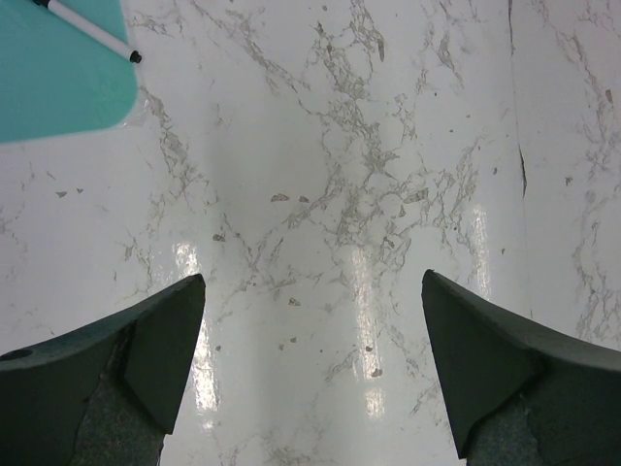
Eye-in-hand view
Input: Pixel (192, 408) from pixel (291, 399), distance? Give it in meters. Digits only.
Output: 0.085
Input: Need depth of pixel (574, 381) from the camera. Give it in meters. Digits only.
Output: 0.062
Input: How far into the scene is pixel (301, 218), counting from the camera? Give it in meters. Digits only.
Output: 0.334
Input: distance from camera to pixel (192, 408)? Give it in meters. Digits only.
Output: 0.321
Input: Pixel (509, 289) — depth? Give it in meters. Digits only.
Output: 0.376
